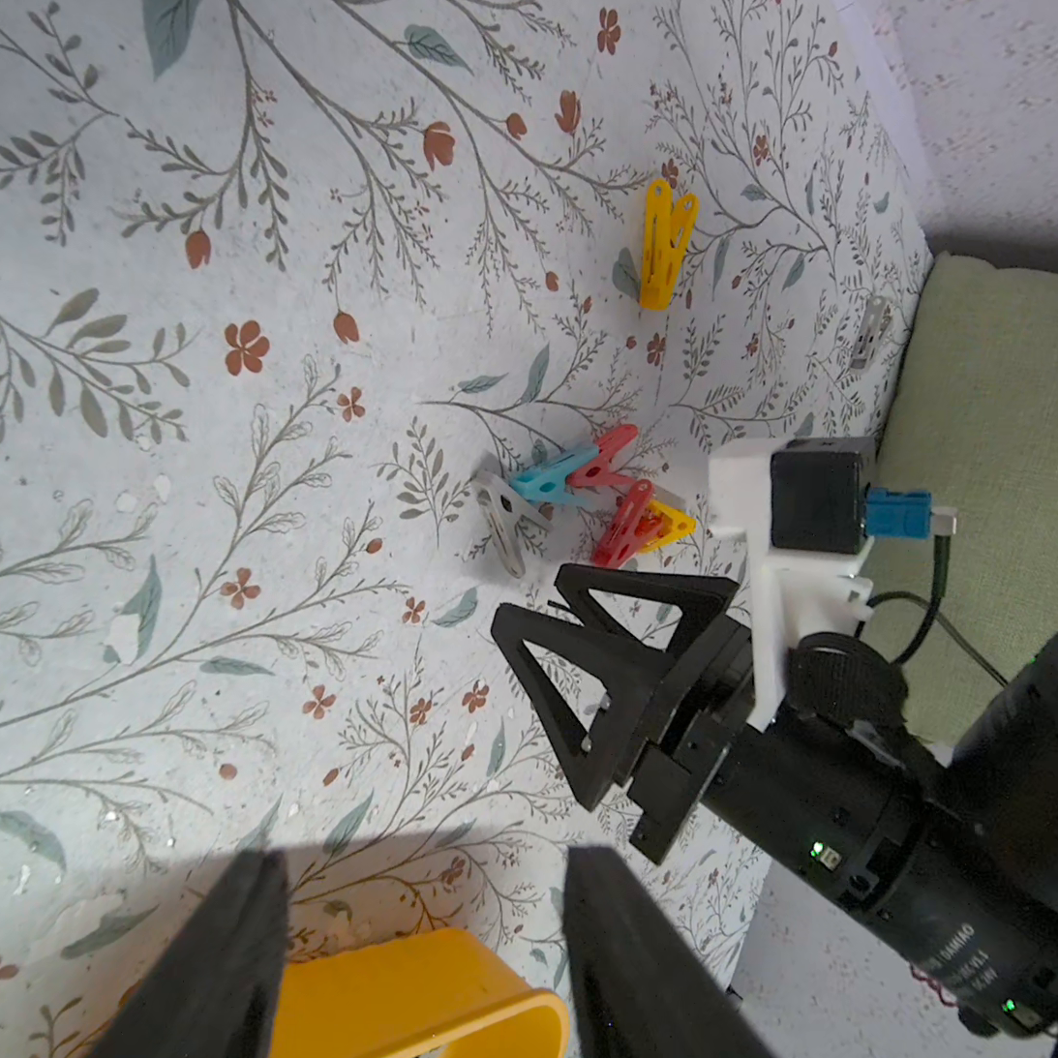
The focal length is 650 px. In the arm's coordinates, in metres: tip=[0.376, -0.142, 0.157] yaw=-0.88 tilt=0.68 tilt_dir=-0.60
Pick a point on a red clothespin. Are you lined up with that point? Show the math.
Red clothespin: at (625, 538)
Spot straight below the gripper: (148, 565)
Error right in the picture ≈ 0.243 m
Error up in the picture ≈ -0.041 m (measured parallel to the ground, though from here the point appears above the landing spot)
Picture right, in the arm's axes = (cos(yaw), sin(yaw)) = (cos(-0.88), sin(-0.88)) = (0.637, -0.771)
Picture up, in the arm's axes = (-sin(yaw), cos(yaw)) = (0.771, 0.637)
Move = error right · picture right + error up · picture up = 0.243 · (0.637, -0.771) + (-0.041) · (0.771, 0.637) = (0.123, -0.213) m
Goal = tip + move = (0.376, -0.142) + (0.123, -0.213) = (0.499, -0.355) m
Length of the move = √(0.123² + (-0.213)²) = 0.246 m
Lined up (within 0.02 m)? 0.246 ≥ 0.02, so no
